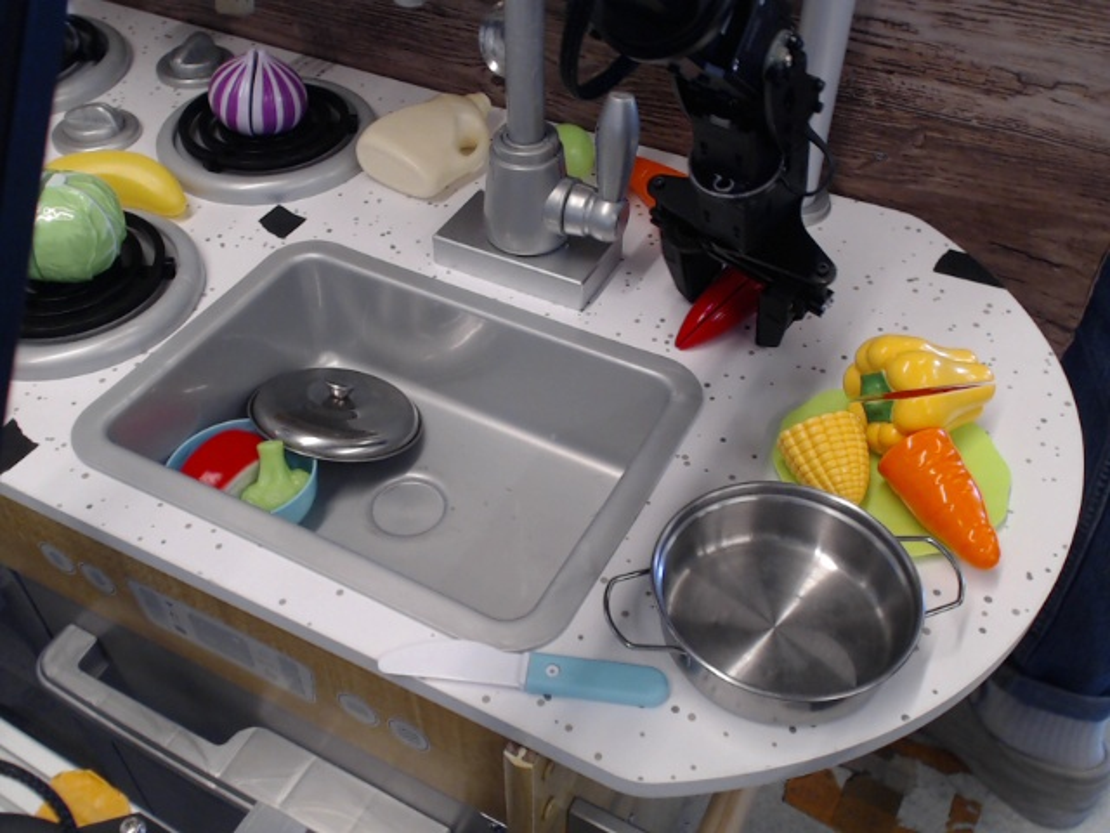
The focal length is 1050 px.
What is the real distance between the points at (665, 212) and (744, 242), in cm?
6.1
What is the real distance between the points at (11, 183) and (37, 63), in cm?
1.8
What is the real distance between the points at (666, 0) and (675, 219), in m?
0.213
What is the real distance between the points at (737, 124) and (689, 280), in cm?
13.4
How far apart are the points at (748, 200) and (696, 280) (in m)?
0.106
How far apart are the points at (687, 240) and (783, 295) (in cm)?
5.9
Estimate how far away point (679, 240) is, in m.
0.513
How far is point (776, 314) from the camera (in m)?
0.498
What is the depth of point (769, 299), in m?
0.492
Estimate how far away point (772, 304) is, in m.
0.493
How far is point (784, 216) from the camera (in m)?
0.488
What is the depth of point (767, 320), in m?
0.508
